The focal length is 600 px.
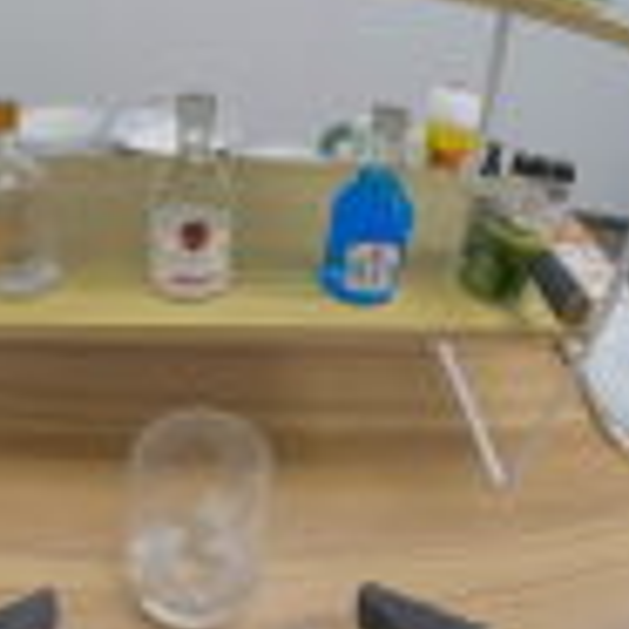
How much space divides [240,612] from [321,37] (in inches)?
78.36

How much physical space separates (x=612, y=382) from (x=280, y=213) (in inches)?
14.25

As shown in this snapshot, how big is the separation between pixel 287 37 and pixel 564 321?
6.282 feet

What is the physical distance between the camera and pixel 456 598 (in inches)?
13.64

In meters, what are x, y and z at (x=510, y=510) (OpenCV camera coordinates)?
(0.151, 0.143, 0.408)

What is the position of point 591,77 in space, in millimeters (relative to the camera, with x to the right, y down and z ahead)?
(1231, -981, 2172)

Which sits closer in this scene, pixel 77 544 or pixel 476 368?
pixel 77 544

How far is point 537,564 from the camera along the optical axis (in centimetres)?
37.2

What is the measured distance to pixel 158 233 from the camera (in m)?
0.265

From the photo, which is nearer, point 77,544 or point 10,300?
point 10,300

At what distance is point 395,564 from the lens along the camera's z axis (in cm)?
36.1

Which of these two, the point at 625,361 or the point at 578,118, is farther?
the point at 578,118

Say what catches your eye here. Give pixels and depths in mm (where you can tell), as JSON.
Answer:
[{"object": "green jar", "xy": [497, 253], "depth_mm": 302}, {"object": "blue-liquid bottle", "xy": [368, 219], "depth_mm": 275}, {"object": "clear bottle", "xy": [16, 206]}, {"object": "red label", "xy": [192, 213], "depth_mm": 254}, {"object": "clear glass cup", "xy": [199, 517]}]

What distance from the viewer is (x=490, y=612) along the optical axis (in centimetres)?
34.0

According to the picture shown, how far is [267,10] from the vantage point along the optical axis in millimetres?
1832

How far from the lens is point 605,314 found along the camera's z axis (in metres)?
0.311

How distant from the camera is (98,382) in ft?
1.455

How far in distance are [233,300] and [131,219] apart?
0.099m
